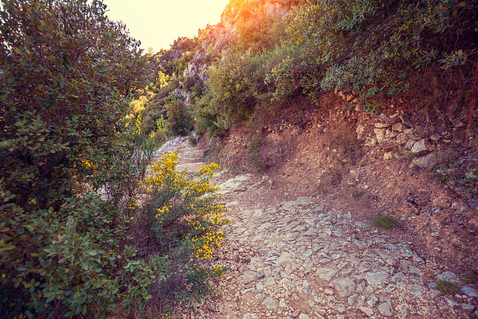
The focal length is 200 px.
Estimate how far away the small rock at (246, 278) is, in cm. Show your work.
Edges: (237, 278), (255, 278)
Real size ≈ 26.9 cm
Size in pixels = 255 - 237 = 18 px
Distance = focal length * real size / size in pixels = 200 * 26.9 / 18 = 298.9 cm
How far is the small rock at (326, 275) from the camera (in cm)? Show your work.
Edges: (317, 269), (334, 275)
Real size ≈ 28.2 cm
Size in pixels = sqrt((334 - 317)^2 + (275 - 269)^2) = 18 px
Distance = focal length * real size / size in pixels = 200 * 28.2 / 18 = 313.3 cm
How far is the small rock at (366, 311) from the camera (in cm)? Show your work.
Edges: (359, 306), (371, 315)
Real size ≈ 18.1 cm
Size in pixels = sqrt((371 - 359)^2 + (315 - 306)^2) = 15 px
Distance = focal length * real size / size in pixels = 200 * 18.1 / 15 = 241.3 cm
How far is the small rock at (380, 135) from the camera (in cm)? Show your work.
Edges: (379, 128), (379, 142)
Real size ≈ 34.7 cm
Size in pixels = 142 - 128 = 14 px
Distance = focal length * real size / size in pixels = 200 * 34.7 / 14 = 495.7 cm
